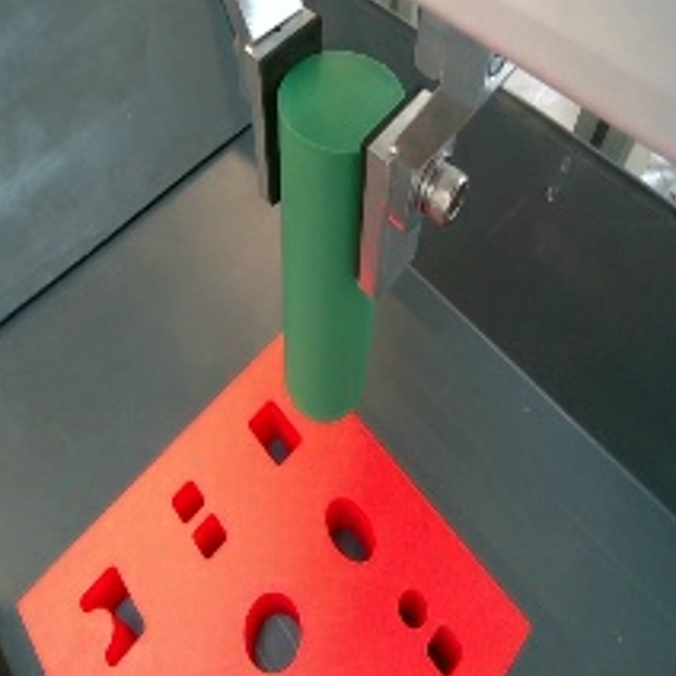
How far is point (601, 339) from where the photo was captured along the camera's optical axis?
375mm

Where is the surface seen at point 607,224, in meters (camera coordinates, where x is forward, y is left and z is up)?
(0.330, -0.174, 0.055)

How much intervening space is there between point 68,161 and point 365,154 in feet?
1.490

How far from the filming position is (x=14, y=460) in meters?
0.395

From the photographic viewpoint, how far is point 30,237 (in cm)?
45.4

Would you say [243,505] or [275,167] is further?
[243,505]

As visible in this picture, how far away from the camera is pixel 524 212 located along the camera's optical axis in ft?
1.212

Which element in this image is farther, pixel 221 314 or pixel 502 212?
pixel 221 314

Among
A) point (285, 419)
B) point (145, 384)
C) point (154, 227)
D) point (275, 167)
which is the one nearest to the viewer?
point (275, 167)

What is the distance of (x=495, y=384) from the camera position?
44.2 centimetres

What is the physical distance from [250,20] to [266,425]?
0.288 meters

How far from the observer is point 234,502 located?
339mm

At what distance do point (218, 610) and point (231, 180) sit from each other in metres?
0.343

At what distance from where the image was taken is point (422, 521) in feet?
1.112

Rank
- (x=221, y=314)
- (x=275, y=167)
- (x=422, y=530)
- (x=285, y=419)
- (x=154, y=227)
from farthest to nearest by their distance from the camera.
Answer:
(x=154, y=227) → (x=221, y=314) → (x=285, y=419) → (x=422, y=530) → (x=275, y=167)

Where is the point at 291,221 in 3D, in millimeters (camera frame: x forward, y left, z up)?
(136, 13, 24)

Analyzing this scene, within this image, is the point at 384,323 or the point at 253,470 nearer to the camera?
the point at 253,470

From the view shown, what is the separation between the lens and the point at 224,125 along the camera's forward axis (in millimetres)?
551

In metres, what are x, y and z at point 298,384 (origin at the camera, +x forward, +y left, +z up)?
(0.184, 0.015, -0.013)

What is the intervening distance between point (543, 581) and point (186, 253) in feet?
1.245

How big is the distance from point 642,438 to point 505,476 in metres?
0.101

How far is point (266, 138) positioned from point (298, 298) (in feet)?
0.125

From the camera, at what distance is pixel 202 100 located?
53.4 centimetres
